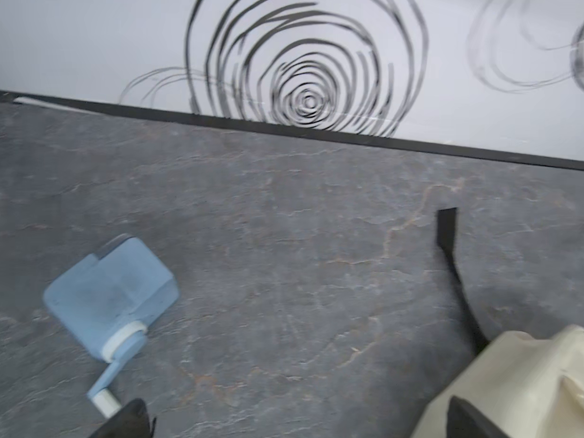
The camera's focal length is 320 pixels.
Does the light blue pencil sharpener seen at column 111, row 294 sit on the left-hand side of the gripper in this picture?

yes

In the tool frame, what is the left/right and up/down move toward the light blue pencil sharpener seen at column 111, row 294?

left by 14.7 centimeters, down by 6.7 centimeters

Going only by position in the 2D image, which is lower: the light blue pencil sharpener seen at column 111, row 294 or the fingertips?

the fingertips

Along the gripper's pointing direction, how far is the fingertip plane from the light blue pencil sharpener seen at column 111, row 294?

13.8 centimeters

